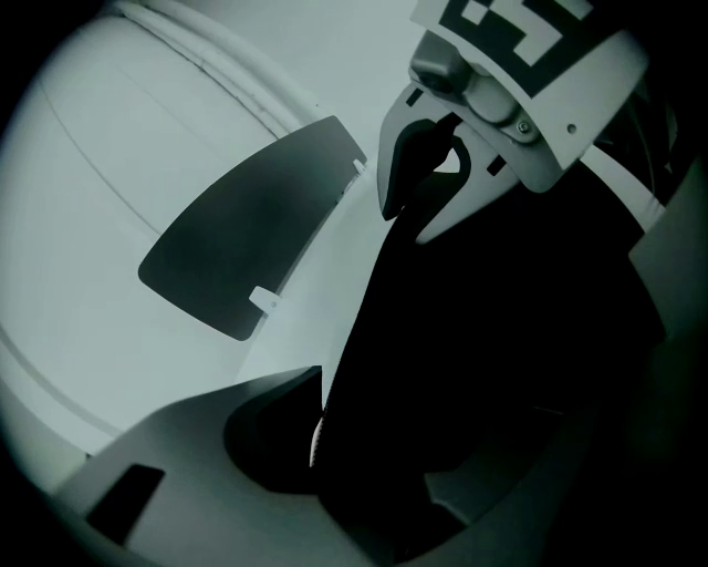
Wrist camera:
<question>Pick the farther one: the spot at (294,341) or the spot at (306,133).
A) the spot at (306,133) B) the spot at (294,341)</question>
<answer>A) the spot at (306,133)</answer>
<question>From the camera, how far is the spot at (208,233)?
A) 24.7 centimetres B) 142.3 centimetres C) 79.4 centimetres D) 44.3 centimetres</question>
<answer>A) 24.7 centimetres</answer>
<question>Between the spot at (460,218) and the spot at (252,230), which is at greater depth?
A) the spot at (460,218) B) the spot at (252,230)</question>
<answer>B) the spot at (252,230)</answer>
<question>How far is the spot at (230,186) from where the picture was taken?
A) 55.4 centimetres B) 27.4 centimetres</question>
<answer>B) 27.4 centimetres</answer>
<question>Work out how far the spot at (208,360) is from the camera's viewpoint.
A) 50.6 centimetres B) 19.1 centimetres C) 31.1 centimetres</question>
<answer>C) 31.1 centimetres</answer>
